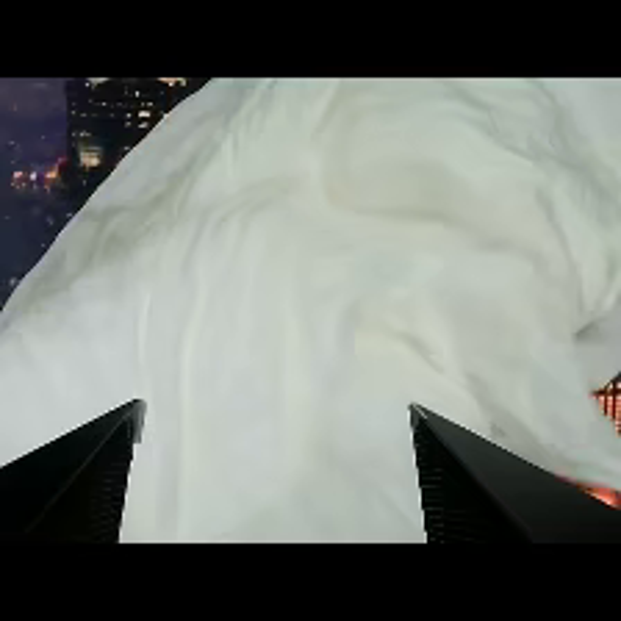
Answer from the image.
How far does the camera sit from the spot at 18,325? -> 429mm
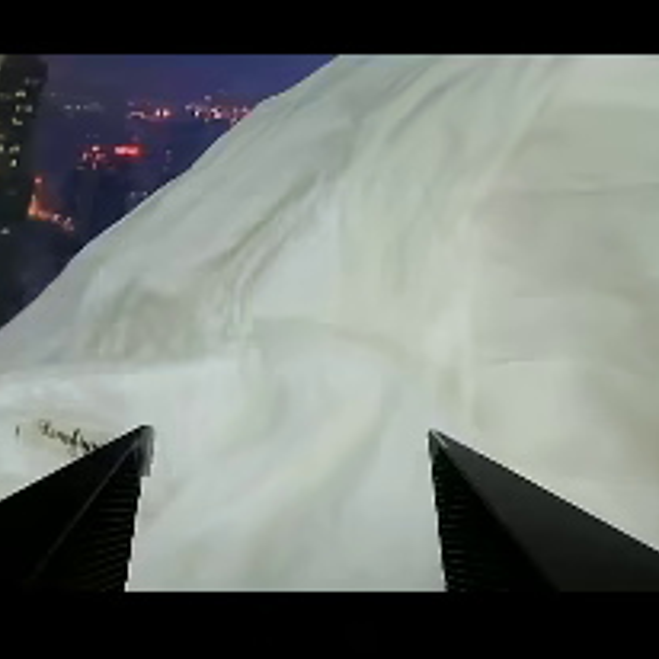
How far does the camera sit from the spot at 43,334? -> 341mm
